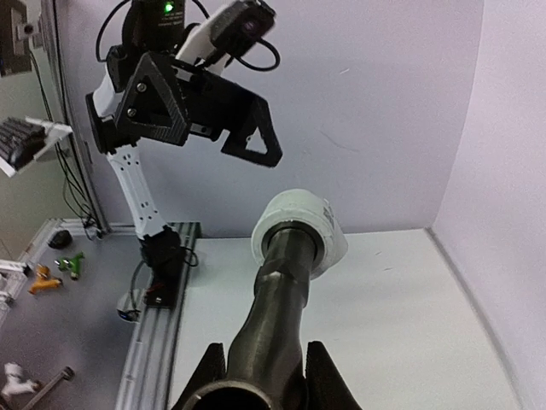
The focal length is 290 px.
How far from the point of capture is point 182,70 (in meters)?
0.226

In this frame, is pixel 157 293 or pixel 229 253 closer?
pixel 157 293

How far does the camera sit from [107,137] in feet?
1.642

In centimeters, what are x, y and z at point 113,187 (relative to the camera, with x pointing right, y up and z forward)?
(-43.7, 5.2, 76.4)

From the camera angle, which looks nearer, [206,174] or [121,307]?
[121,307]

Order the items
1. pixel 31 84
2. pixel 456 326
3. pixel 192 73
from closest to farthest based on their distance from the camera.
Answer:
pixel 192 73 < pixel 456 326 < pixel 31 84

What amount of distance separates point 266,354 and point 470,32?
0.844m

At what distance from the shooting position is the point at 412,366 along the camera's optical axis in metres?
0.498

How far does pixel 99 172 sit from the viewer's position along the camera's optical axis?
0.734 metres

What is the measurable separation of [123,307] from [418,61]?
904 millimetres

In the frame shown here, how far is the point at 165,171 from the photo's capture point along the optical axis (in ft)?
2.415

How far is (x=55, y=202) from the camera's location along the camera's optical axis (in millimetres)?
809

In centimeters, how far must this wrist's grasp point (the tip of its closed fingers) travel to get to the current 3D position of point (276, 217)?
5.7

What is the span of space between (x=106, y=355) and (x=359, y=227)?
29.80 inches

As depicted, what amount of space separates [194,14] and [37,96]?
1.721 ft

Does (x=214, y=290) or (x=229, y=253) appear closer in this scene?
(x=214, y=290)

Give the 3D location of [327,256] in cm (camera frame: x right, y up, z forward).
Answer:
(2.7, -2.3, 13.0)

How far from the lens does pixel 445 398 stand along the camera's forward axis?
0.424 metres

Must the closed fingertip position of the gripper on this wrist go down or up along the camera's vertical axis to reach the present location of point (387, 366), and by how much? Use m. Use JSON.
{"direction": "down", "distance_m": 0.276}

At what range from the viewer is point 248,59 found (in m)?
0.585

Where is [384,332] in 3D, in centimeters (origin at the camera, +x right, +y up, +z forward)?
(25.9, -27.9, 57.3)

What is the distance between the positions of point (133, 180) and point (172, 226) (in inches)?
11.72

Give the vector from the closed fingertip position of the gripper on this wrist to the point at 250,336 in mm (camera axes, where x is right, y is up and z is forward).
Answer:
(-7, 16, -19)

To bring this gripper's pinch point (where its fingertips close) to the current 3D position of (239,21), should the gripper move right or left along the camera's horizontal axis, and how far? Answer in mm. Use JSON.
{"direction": "left", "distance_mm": 24}

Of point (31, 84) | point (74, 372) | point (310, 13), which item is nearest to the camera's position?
point (74, 372)

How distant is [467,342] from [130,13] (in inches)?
33.76

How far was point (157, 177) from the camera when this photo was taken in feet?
2.442
